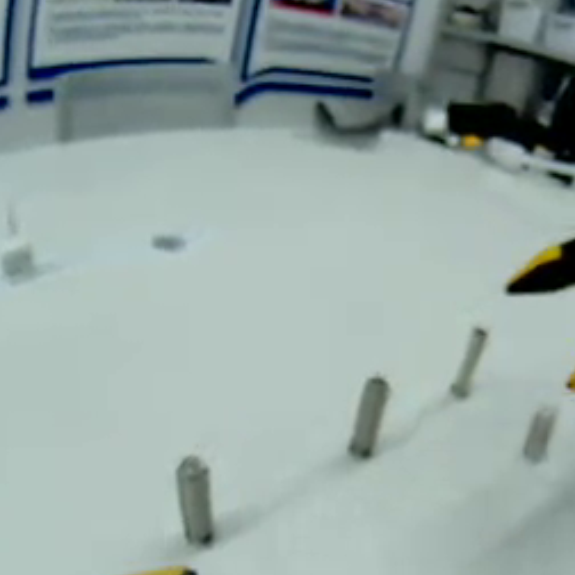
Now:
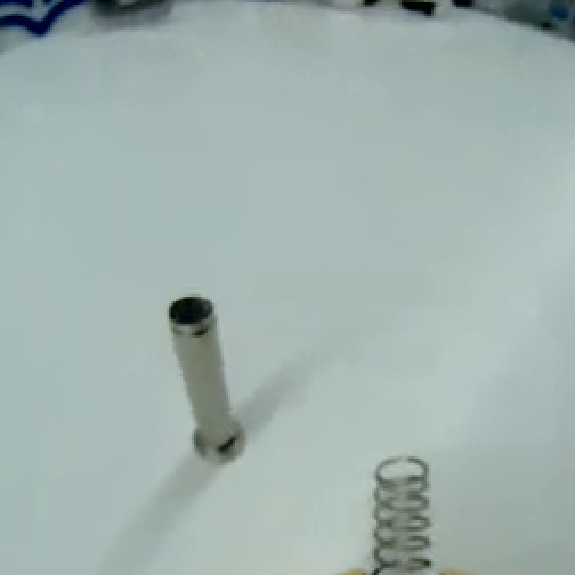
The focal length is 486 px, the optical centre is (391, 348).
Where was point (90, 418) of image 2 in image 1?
[400, 369]
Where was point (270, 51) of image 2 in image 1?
[458, 203]
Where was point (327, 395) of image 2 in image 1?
[501, 388]
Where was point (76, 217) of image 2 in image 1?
[369, 283]
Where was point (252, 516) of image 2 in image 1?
[471, 416]
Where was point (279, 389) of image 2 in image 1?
[482, 381]
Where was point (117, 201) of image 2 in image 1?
[391, 283]
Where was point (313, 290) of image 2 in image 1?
[496, 351]
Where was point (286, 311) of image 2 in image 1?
[484, 355]
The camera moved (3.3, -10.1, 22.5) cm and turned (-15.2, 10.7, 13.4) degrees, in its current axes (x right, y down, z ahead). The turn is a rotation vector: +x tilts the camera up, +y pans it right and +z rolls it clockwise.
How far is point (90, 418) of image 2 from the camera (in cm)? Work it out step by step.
In image 1: (400, 369)
Lens distortion: too large to triangulate
Depth ≈ 14.3 cm
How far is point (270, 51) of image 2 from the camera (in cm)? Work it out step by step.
In image 1: (458, 203)
Lens distortion: too large to triangulate
Depth ≈ 48.8 cm
